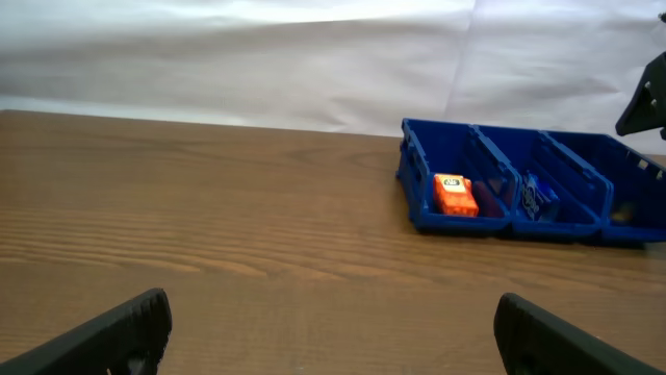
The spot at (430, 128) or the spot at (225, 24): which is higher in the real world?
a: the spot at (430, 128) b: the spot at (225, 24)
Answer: b: the spot at (225, 24)
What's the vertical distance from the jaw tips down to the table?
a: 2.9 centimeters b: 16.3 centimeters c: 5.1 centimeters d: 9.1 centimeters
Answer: b: 16.3 centimeters
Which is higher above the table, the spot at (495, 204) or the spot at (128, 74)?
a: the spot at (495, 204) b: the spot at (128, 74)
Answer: b: the spot at (128, 74)
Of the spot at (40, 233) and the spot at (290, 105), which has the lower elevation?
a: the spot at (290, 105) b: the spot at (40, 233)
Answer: b: the spot at (40, 233)
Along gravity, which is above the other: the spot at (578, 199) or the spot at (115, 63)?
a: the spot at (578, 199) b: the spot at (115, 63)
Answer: b: the spot at (115, 63)
